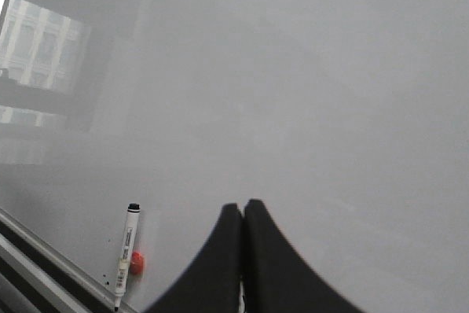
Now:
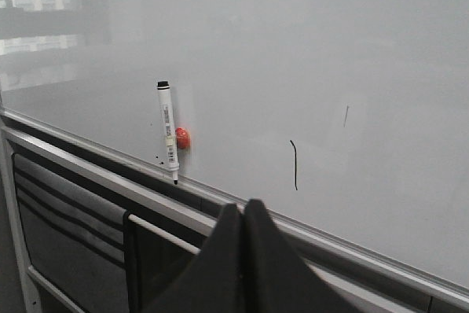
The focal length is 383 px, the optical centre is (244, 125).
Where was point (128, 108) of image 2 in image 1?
[90, 217]
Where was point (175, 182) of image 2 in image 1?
[116, 308]
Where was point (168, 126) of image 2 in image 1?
[126, 249]
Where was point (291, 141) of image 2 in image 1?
hidden
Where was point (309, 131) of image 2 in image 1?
hidden
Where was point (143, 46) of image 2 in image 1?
[126, 163]
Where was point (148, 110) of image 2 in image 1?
[110, 224]
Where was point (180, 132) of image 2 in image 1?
[136, 257]
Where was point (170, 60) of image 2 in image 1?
[148, 183]
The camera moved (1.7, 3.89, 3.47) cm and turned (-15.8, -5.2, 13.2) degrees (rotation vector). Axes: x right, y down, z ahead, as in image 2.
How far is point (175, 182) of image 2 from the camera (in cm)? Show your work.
In image 1: (116, 308)
Lens distortion: small
Corrected for the turn = (116, 308) rotated by (15.8, 5.2, -13.2) degrees = (192, 206)
Disparity in y = 206 - 182 = 24 px
Pixels from centre = 206 - 125 = 81 px
Depth = (focal length * move down - pixels from centre * move ahead) / disparity = (383 * 3.89 - 81 * 3.47) / 24 = (1489.87 - 281.07) / 24 = 1208.8 / 24 = 50.4 cm
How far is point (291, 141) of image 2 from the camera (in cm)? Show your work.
In image 1: hidden, so can't triangulate
Depth by eye ~ 40.3 cm
